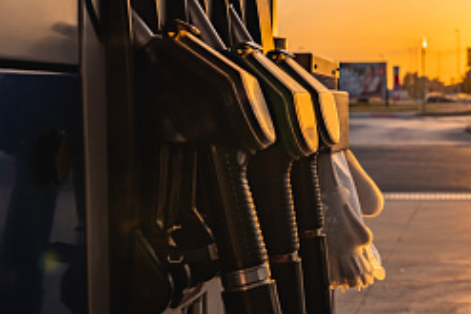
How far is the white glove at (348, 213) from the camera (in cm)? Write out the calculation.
Endpoints: (344, 151), (357, 289)
Real size ≈ 39.3 cm
Size in pixels = √((357 − 344)² + (289 − 151)²) = 139 px
Focal length ≈ 830 px
Depth = focal length × real size ÷ size in pixels = 830 × 39.3 ÷ 139 = 234.7 cm
